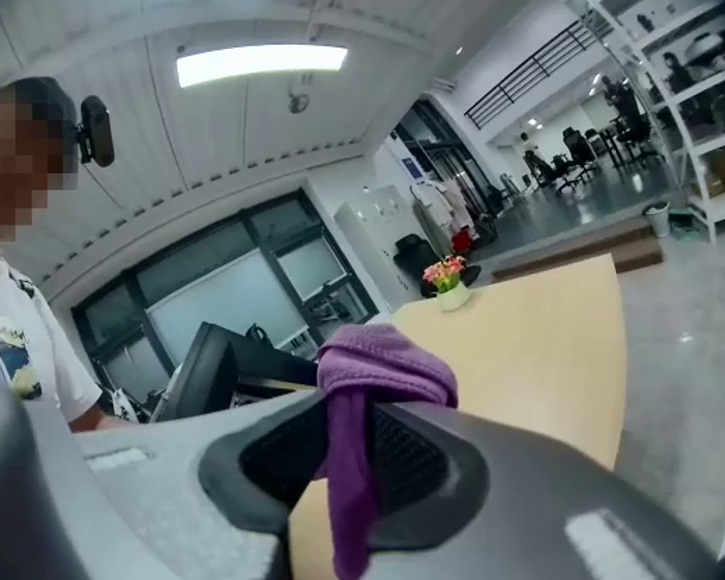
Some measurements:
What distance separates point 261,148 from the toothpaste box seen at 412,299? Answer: No toothpaste box in view.
Quick one: depth of the cloth seen at 375,358? Answer: Approx. 0.10 metres.
